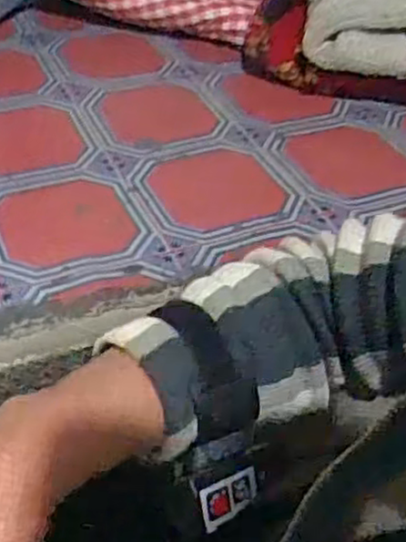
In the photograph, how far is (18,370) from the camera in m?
0.551

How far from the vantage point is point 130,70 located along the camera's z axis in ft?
3.685

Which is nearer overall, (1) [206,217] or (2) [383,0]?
(1) [206,217]

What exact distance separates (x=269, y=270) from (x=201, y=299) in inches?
1.60

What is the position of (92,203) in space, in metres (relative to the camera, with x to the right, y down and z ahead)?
(-0.114, -0.069, 0.720)

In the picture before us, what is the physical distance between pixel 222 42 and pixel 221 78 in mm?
96

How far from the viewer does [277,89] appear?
38.74 inches

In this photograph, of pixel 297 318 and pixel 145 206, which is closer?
pixel 297 318

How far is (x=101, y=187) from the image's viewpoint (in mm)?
738

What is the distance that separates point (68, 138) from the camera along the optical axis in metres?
0.850

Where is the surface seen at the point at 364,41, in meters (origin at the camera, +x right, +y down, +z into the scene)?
(0.190, -0.271, 0.851)

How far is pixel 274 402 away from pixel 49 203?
16.43 inches

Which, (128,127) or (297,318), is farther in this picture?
(128,127)

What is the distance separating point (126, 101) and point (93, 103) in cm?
4.5

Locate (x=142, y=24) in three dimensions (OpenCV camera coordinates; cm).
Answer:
(-8.8, -35.6, 101.8)

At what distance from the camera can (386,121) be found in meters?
0.888

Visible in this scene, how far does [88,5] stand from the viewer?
1030 millimetres

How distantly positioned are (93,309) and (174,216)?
177 millimetres

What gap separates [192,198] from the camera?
0.759 metres

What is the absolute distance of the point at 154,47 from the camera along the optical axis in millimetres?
1088

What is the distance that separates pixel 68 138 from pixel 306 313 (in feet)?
1.846

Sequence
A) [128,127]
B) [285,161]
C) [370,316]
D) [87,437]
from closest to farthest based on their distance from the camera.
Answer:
1. [87,437]
2. [370,316]
3. [285,161]
4. [128,127]

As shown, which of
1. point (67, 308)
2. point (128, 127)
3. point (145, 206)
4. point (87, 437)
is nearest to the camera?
point (87, 437)
